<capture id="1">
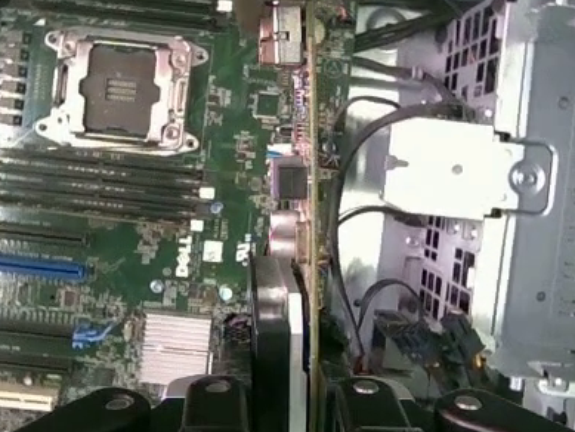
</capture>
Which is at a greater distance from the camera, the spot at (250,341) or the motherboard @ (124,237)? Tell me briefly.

The motherboard @ (124,237) lies farther out.

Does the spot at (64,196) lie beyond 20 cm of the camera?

Yes.

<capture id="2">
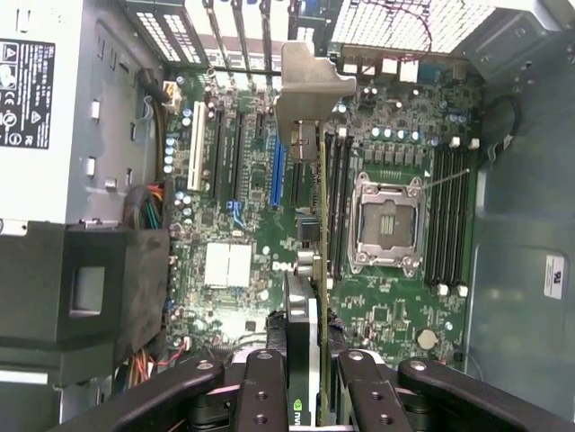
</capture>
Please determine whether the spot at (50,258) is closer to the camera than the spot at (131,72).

Yes.

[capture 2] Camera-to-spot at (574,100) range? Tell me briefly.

24.6 cm, roughly.

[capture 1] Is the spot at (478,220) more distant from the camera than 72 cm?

No.

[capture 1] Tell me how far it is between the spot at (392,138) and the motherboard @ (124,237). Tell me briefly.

I get 18.0 cm.

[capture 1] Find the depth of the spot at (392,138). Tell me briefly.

Looks like 29.6 cm.

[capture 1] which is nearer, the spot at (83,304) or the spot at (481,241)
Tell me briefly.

That would be the spot at (481,241).

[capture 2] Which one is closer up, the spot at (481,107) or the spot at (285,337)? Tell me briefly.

the spot at (285,337)

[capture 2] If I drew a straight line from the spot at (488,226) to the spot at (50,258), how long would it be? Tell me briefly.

36.4 cm

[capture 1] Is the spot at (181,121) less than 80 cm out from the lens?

Yes.

